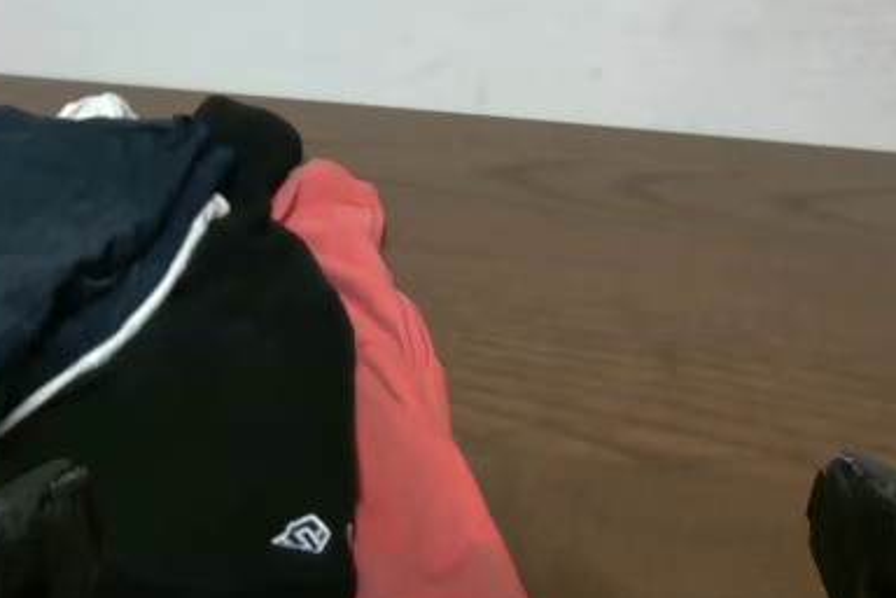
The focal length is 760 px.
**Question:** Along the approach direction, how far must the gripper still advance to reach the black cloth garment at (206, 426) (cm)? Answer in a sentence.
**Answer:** The approach-axis offset between the TCP and the black cloth garment at (206, 426) is 16.1 cm.

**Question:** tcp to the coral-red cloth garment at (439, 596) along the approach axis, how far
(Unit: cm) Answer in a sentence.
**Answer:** In the gripper's forward direction, the gap from the tips to the coral-red cloth garment at (439, 596) measures 9.8 cm.

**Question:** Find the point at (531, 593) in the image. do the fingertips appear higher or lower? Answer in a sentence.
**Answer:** The fingertips are higher in the image.

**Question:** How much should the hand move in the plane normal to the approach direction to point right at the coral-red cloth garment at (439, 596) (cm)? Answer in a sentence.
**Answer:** The sideways and vertical offset from the gripper's axis to the coral-red cloth garment at (439, 596) is 0.6 cm left and 14.5 cm down.

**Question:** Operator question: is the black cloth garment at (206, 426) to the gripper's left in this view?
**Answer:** yes

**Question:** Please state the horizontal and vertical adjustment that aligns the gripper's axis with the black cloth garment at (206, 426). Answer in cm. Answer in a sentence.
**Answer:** The alignment correction needed for the black cloth garment at (206, 426) in the tool frame is 9.9 cm left and 12.8 cm down.

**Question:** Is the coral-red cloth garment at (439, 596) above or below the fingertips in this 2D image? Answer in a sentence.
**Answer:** In the 2D image, the coral-red cloth garment at (439, 596) is below the fingertips.

